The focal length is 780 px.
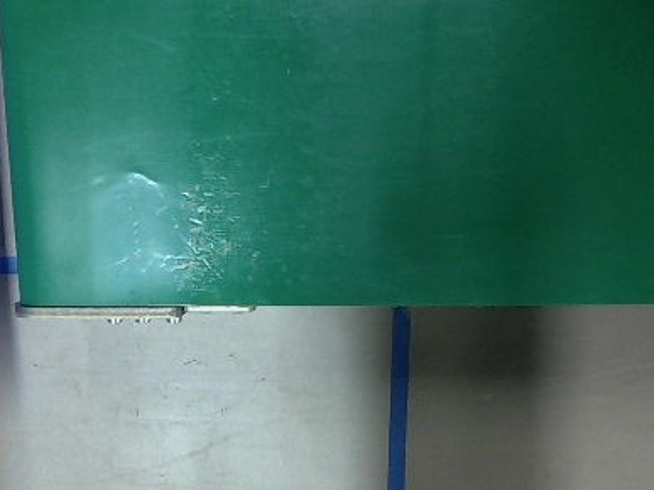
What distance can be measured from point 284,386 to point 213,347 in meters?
0.05

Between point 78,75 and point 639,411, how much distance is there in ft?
1.14

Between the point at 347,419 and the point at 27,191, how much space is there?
0.693 ft

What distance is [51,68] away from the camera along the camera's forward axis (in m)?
0.36

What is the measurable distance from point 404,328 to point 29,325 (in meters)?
0.21

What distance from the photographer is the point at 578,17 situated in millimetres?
347

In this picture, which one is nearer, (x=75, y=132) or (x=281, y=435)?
(x=75, y=132)

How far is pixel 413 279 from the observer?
1.192 feet

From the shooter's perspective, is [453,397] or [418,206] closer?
[418,206]

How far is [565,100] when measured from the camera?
35.2cm

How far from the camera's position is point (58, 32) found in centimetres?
35.5

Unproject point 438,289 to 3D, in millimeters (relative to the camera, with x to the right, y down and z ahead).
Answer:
(52, 21, 363)

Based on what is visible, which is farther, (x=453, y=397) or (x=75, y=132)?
(x=453, y=397)

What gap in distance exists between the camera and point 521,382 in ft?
1.45

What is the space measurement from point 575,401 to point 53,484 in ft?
1.00

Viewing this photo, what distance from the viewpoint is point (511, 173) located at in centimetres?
35.7

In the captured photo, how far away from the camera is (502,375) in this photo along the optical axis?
1.447 feet

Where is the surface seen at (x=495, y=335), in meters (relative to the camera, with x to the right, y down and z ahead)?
(0.095, 0.051, 0.438)

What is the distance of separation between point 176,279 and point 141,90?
8.7 centimetres

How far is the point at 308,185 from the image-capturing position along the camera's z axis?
36.0 centimetres

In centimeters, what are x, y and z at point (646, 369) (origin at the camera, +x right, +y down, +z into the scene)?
(18.1, 7.0, 43.9)
